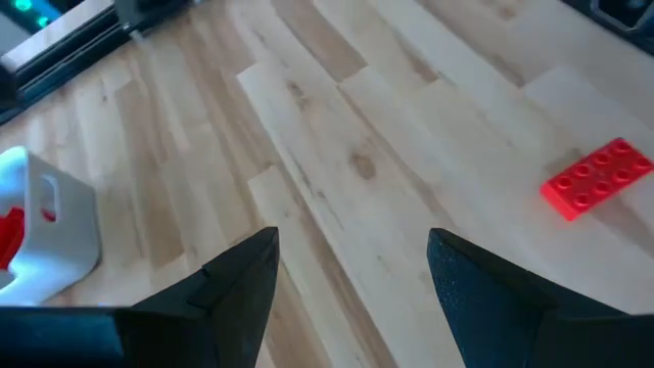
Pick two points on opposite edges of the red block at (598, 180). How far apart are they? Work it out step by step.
True size ≈ 3.2 cm
Edges: (584, 158), (609, 197)
Size in pixels = √((609 − 584)² + (197 − 158)²) = 46 px
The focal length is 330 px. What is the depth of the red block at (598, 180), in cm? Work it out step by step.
Depth = focal length × true size ÷ size in pixels = 330 × 3.2 ÷ 46 = 23.0 cm
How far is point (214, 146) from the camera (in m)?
0.376
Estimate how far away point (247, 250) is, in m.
0.085
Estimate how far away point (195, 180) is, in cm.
36.4
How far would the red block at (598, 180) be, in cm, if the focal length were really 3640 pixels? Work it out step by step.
Depth = focal length × true size ÷ size in pixels = 3640 × 3.2 ÷ 46 = 253.2 cm
